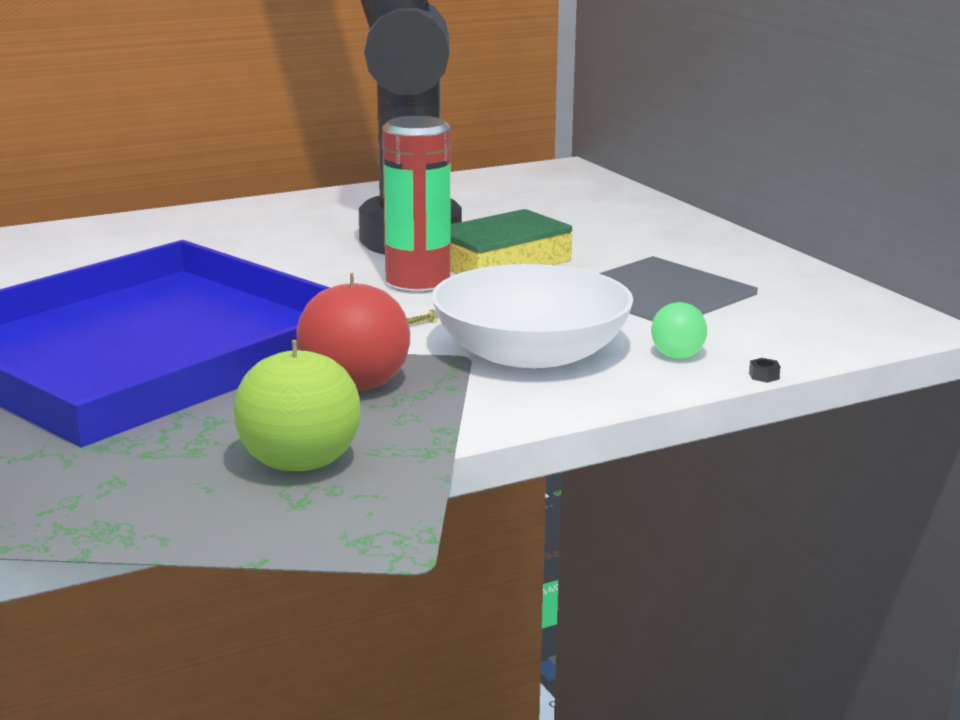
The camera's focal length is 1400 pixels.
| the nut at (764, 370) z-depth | 96cm |
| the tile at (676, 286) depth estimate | 112cm |
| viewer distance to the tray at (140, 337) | 102cm |
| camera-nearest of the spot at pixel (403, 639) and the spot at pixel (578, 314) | The spot at pixel (578, 314) |
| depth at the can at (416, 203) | 109cm |
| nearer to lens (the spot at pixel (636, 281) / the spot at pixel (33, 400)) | The spot at pixel (33, 400) |
